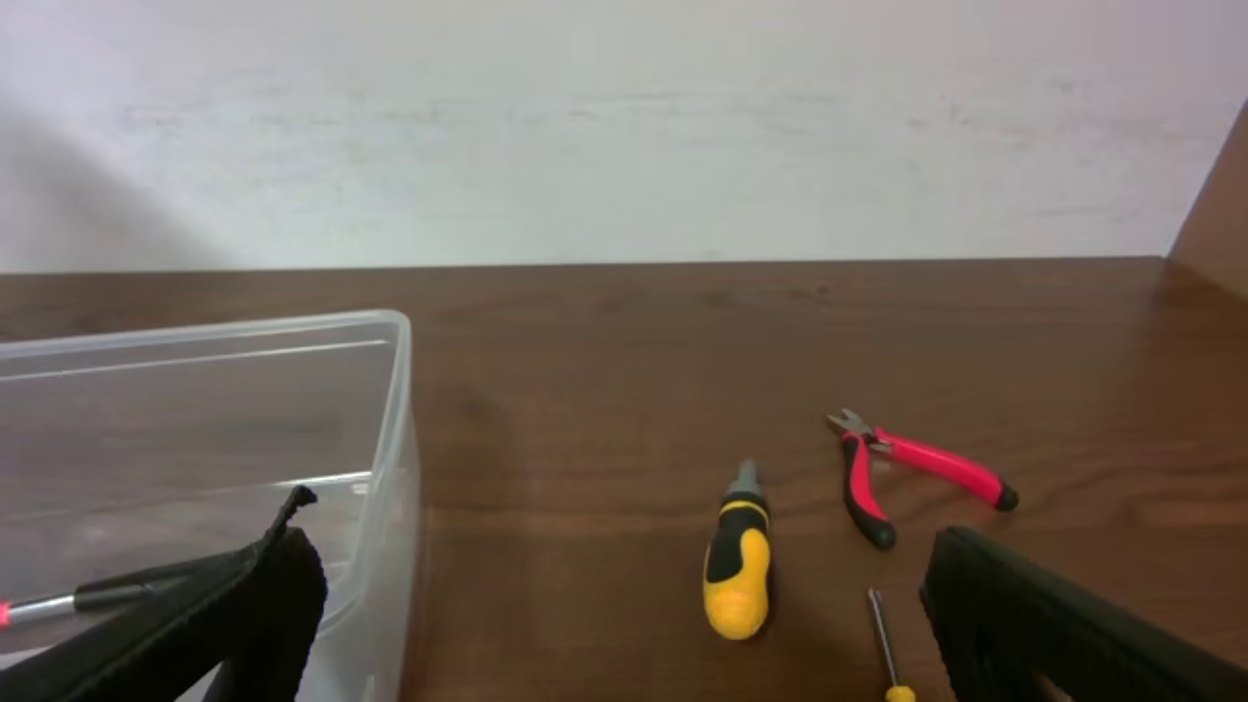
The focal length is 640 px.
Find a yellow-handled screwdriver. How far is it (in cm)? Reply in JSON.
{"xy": [738, 552], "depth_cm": 27.3}
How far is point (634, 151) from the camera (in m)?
0.56
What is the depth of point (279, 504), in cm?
33.9
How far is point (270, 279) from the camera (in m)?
0.59
